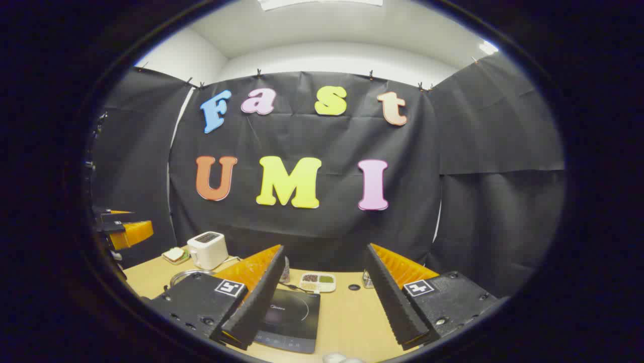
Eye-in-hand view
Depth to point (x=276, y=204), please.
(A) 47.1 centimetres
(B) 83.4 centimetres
(B) 83.4 centimetres
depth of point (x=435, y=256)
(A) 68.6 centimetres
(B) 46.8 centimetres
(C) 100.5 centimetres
(A) 68.6 centimetres
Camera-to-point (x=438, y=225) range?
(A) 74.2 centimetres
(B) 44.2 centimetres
(A) 74.2 centimetres
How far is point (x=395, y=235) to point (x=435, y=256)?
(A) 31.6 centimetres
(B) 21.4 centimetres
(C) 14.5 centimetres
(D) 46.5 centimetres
(A) 31.6 centimetres
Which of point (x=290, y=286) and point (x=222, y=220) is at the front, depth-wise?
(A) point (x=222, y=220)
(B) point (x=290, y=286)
(B) point (x=290, y=286)
